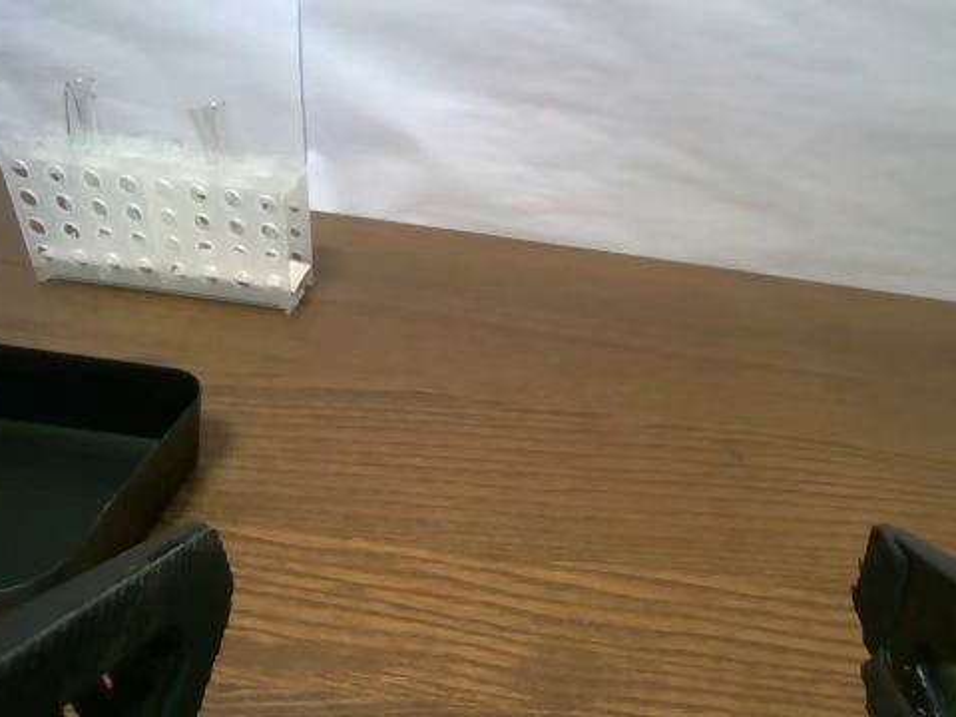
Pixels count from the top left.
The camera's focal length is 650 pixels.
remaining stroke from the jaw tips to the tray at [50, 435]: 16.8 cm
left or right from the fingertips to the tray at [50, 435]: left
